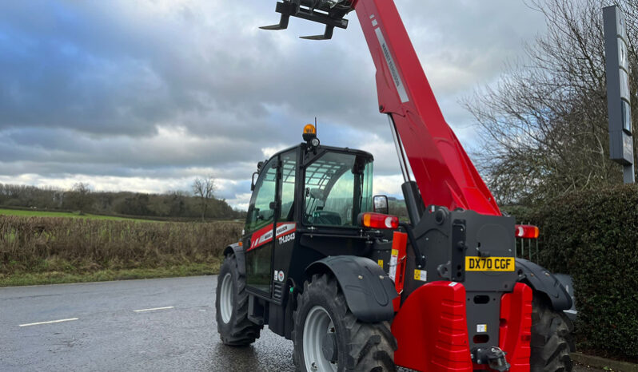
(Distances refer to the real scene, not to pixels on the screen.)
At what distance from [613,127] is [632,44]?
151 inches

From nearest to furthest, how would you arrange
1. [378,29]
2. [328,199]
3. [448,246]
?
1. [448,246]
2. [378,29]
3. [328,199]

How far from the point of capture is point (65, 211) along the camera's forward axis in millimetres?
27609

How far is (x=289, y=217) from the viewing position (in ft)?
17.7

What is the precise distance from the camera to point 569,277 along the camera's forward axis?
618 cm

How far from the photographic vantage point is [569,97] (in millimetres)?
11016

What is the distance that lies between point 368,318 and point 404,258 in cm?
61

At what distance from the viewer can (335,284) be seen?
160 inches

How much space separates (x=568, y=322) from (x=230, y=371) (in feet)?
11.5

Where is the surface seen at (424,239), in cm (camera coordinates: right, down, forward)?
(81, 41, 378)

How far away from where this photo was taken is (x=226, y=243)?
20.8 metres

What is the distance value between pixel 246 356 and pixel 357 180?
265cm

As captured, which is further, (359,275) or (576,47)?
(576,47)

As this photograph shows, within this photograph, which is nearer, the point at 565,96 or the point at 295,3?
the point at 295,3

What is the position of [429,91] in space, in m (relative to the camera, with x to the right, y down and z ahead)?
(0.97, -0.83, 4.28)

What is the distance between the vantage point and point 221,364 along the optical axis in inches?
226

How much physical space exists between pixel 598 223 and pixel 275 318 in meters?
3.90

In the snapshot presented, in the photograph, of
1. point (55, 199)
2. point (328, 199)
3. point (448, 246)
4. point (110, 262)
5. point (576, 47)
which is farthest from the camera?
point (55, 199)

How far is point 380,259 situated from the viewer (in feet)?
17.1

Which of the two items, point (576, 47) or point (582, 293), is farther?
point (576, 47)

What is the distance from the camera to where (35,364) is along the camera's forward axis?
5.62 m

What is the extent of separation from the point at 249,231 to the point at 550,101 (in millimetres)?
8515

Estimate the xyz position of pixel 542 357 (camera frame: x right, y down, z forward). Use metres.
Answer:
(1.80, 1.38, 3.94)
